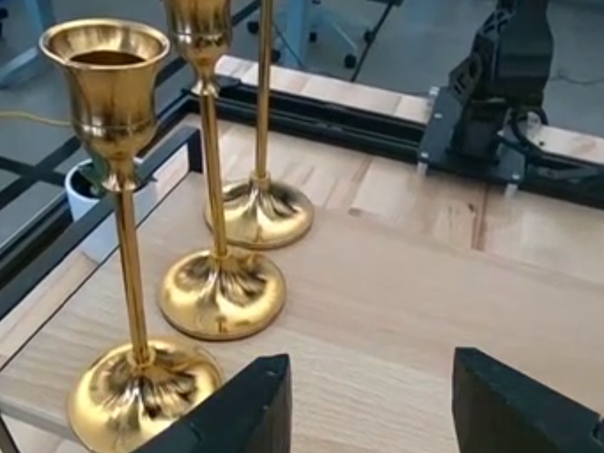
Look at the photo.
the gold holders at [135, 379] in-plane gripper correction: 3.5 inches left and 2.7 inches down
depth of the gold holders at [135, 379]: 9.5 inches
